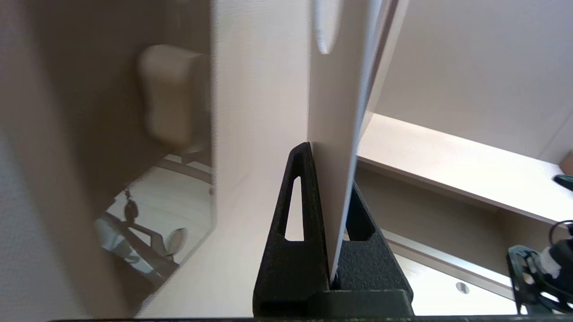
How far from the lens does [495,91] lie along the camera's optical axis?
3.924 ft

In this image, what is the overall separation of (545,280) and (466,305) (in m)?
0.641

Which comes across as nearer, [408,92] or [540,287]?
[540,287]

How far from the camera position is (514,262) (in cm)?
57.8

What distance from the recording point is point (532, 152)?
1232 mm

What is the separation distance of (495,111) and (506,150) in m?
0.189

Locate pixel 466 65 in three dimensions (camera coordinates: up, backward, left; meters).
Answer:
(0.411, -1.201, -0.737)

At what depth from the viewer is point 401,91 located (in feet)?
4.432

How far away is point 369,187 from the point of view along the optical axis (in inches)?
56.13

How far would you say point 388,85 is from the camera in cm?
136.4

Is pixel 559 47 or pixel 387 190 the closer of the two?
pixel 559 47

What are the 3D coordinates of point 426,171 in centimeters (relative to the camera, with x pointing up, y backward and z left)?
(-2.8, -106.4, -50.6)

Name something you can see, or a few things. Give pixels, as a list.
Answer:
- sign (333, 116)

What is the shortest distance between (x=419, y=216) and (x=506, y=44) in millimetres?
772

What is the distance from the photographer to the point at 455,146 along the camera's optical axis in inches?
49.31

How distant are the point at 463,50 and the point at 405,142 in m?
0.437

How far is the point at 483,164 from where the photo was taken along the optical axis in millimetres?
1153

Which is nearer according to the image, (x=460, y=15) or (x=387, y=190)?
(x=460, y=15)
